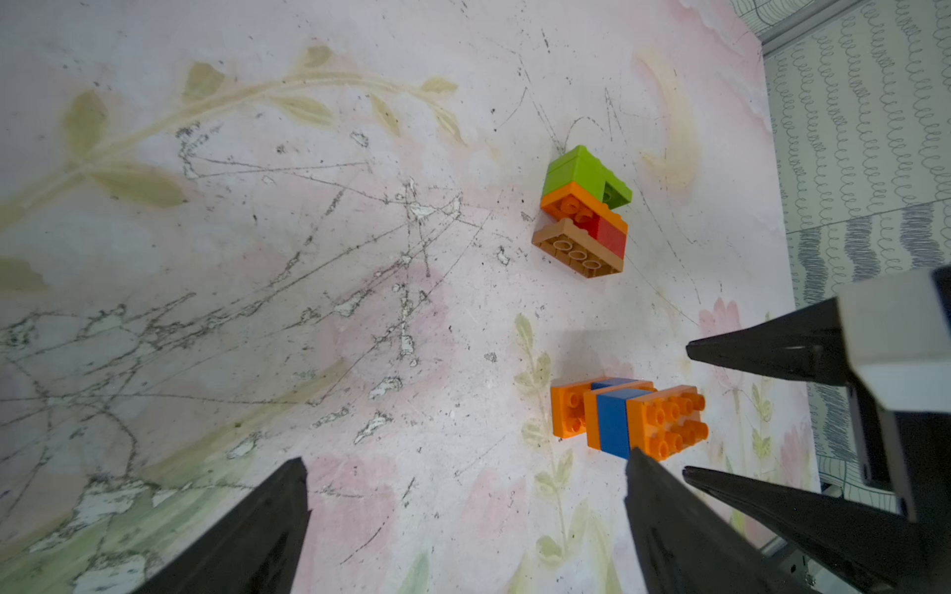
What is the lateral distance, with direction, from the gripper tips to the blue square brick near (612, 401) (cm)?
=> Right 8.6 cm.
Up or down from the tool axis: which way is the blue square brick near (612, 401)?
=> Down.
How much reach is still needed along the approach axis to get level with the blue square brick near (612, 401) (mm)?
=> ~87 mm.
